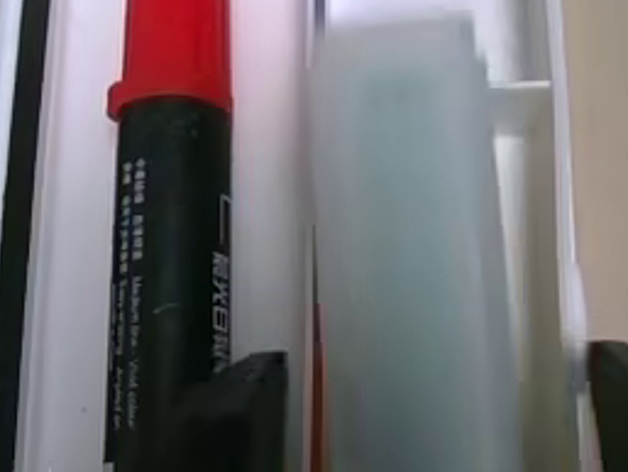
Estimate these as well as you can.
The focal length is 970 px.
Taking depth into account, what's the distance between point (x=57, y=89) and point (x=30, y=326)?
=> 4.1 cm
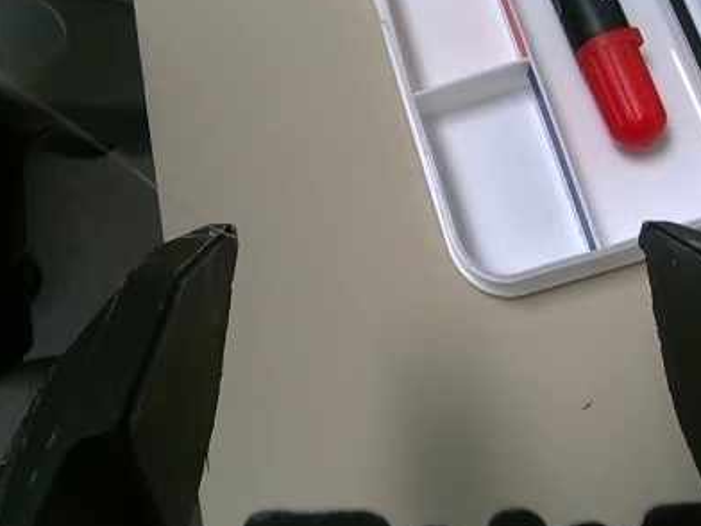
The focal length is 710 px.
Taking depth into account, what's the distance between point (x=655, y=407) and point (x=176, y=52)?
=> 18.7 cm
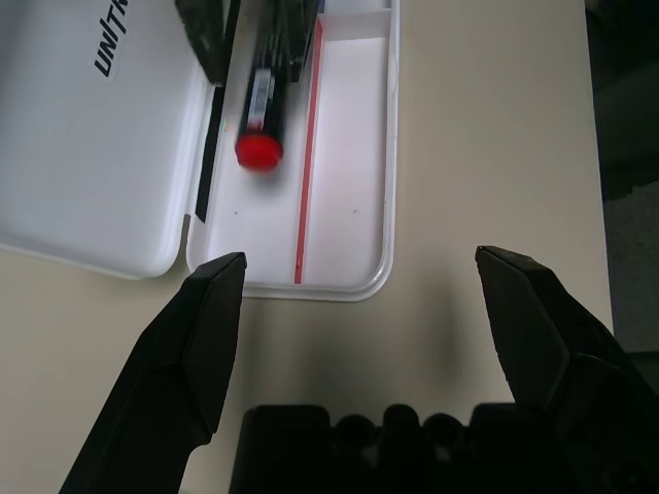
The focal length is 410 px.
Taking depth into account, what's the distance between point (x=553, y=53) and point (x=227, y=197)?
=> 16.7 cm
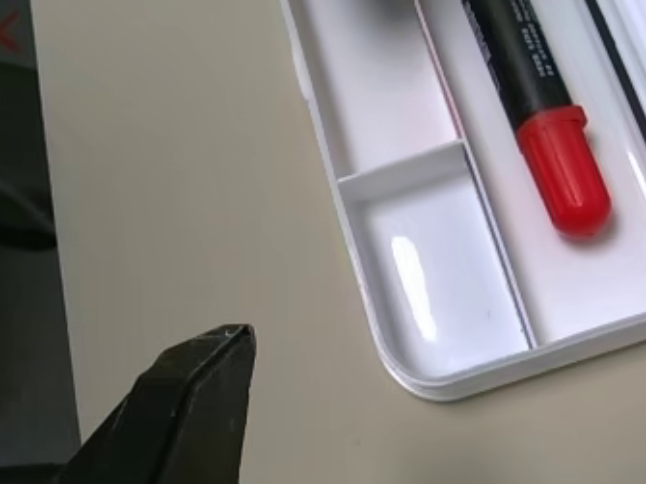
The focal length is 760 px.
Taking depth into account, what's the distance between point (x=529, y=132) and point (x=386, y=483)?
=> 9.8 cm
